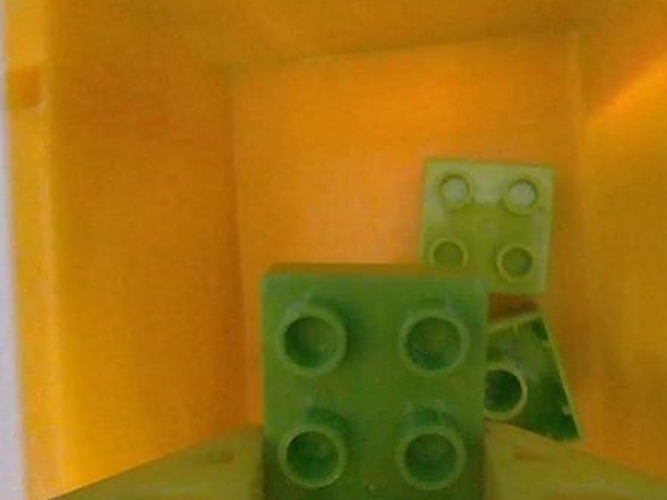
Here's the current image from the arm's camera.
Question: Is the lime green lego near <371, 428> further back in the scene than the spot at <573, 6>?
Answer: no

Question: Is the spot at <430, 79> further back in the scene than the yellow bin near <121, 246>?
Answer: yes

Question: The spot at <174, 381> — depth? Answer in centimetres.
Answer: around 13.4 cm

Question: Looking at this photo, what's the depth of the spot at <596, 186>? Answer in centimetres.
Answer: around 14.2 cm

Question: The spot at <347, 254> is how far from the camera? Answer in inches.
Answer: around 6.6 in

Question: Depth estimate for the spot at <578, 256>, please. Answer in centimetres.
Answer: around 15.1 cm

